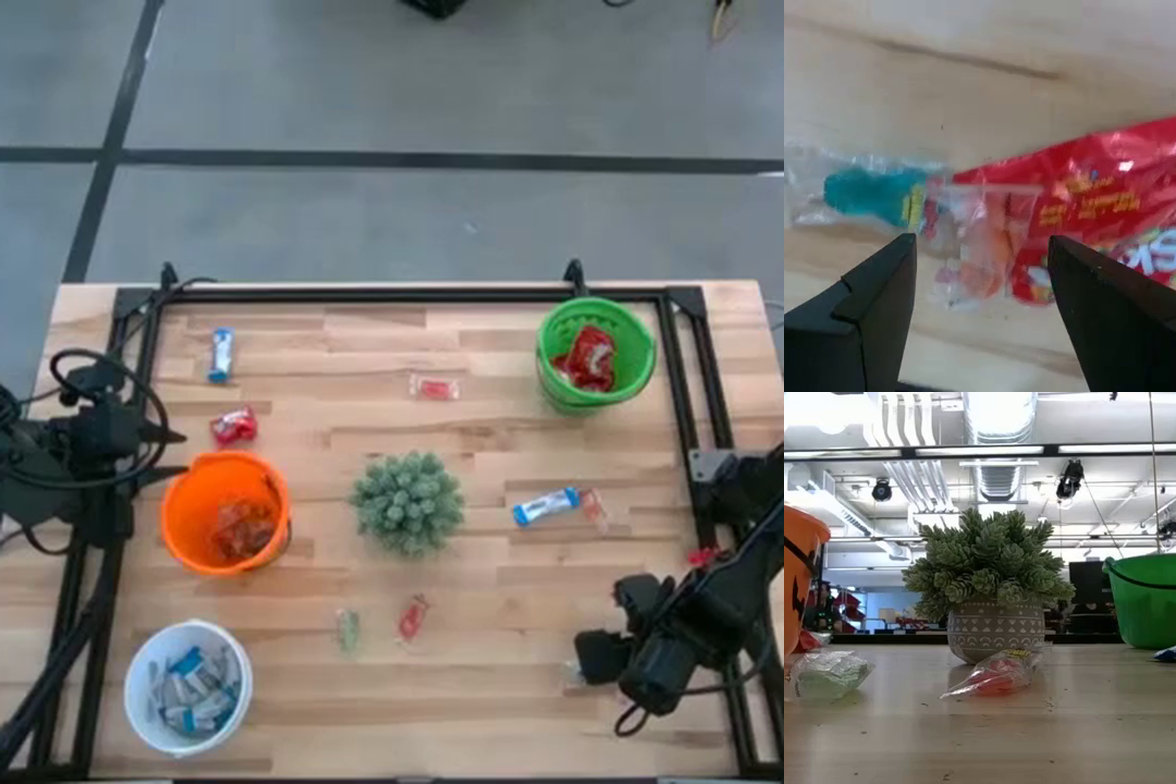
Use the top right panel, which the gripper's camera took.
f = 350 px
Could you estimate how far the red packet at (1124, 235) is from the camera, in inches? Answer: 4.8in
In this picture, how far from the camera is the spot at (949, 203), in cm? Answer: 13.2cm
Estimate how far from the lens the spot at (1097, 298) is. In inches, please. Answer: 3.2in
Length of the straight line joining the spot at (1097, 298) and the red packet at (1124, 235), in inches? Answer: 1.8in
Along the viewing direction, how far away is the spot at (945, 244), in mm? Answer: 144mm
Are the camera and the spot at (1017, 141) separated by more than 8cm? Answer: yes
